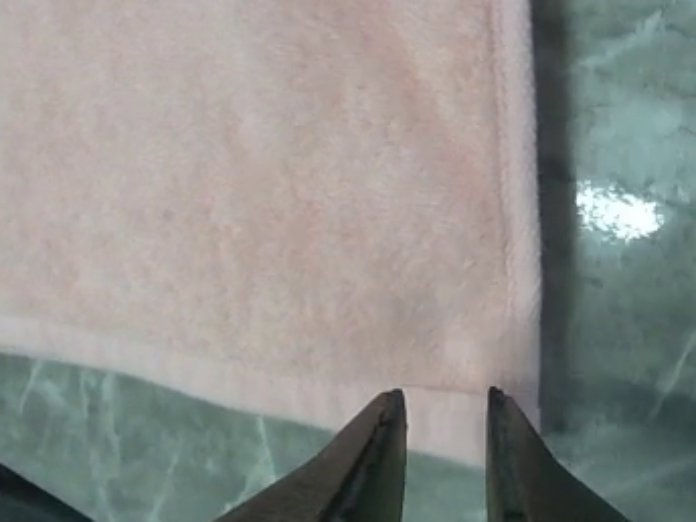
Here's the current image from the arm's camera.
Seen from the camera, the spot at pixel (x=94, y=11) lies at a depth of 0.215 metres.
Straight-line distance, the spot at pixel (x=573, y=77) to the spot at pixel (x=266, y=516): 0.099 metres.
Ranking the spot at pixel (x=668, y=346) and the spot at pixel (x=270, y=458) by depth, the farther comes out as the spot at pixel (x=270, y=458).
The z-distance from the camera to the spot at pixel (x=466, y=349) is 0.171 metres.
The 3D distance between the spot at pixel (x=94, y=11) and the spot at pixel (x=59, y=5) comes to 0.013 metres.
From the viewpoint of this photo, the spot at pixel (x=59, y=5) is 0.222 metres away.
